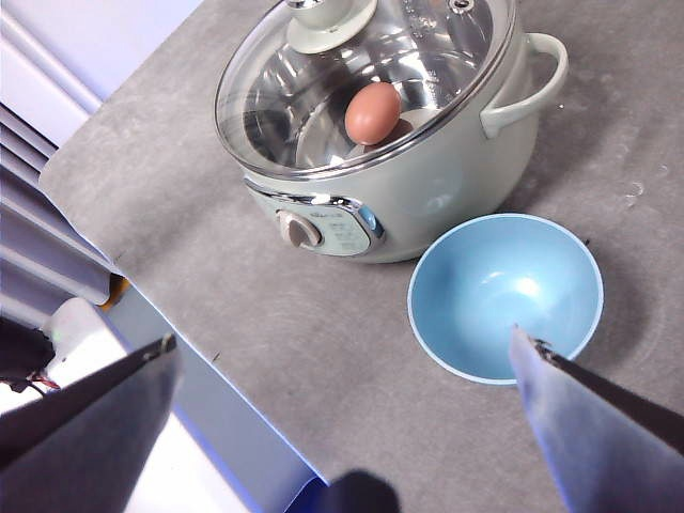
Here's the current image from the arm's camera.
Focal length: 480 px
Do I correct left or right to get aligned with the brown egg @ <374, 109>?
The side of the gripper that the brown egg @ <374, 109> is on is the right.

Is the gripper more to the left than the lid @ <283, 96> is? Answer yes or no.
no

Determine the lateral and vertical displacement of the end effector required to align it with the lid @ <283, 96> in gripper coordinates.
The in-plane displacement from the gripper axis to the lid @ <283, 96> amounts to 62 mm left and 47 mm up.

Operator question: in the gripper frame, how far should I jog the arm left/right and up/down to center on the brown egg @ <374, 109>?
The in-plane displacement from the gripper axis to the brown egg @ <374, 109> amounts to 21 mm right and 40 mm up.

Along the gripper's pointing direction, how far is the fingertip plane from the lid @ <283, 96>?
Moving straight along its axis, the tool tip reaches the level of the lid @ <283, 96> after 362 mm.

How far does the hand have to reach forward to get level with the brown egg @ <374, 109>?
The forward offset of the brown egg @ <374, 109> from the gripper's fingertips along the tool axis is 303 mm.

